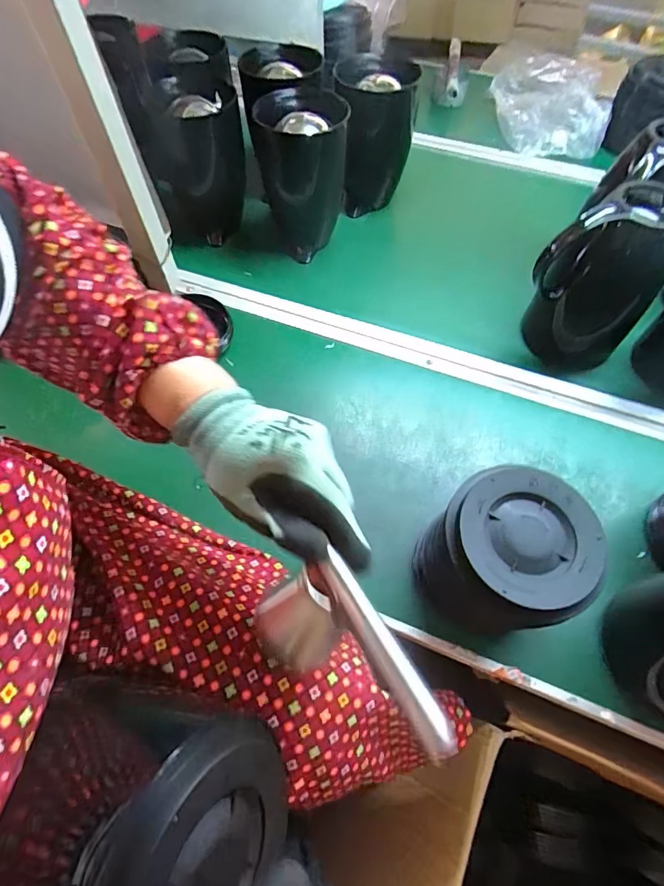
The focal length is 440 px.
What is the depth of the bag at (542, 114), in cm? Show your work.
Opposite edges: (494, 107), (610, 107)
Physical size ≈ 23.8 cm
Size in pixels = 610 - 494 = 116 px
Depth = focal length × physical size / size in pixels = 440 × 23.8 / 116 = 90.3 cm
